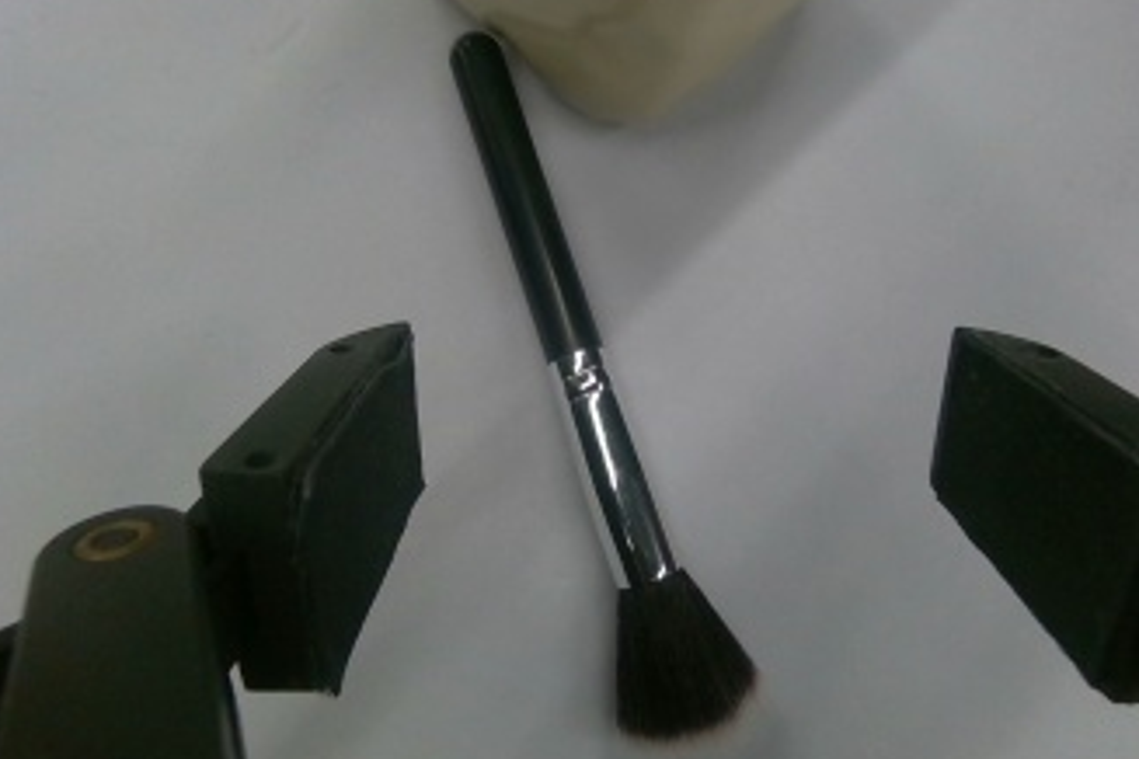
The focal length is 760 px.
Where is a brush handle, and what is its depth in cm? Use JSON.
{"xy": [482, 71], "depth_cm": 16.2}
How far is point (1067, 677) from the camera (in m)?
0.16
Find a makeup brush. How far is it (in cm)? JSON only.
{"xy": [687, 670], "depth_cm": 13.7}
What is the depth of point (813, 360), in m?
0.17
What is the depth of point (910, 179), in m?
0.18
